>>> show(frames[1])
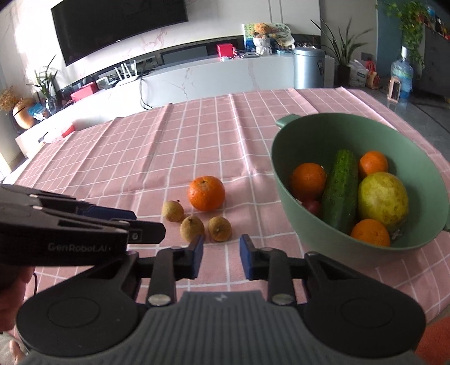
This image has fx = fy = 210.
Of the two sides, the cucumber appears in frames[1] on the right.
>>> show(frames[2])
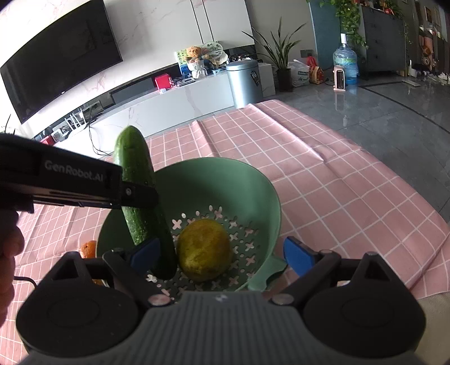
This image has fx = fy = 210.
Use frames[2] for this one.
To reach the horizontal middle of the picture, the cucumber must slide right.
